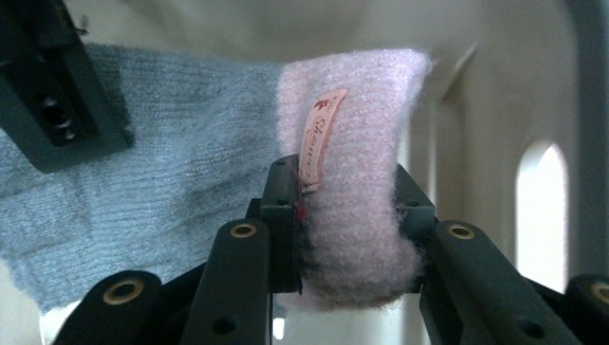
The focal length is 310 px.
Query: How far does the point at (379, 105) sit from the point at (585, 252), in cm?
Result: 11.3
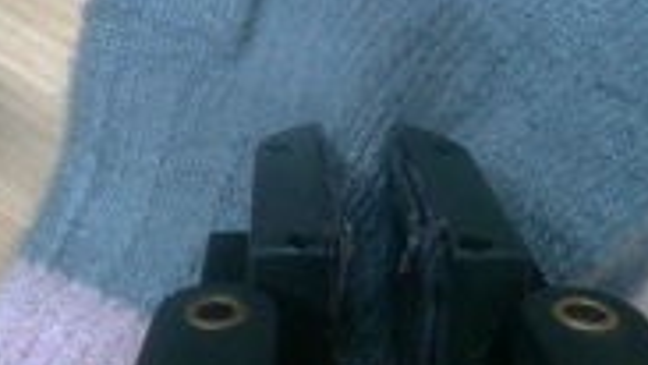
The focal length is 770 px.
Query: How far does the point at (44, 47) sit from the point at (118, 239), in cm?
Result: 11.1
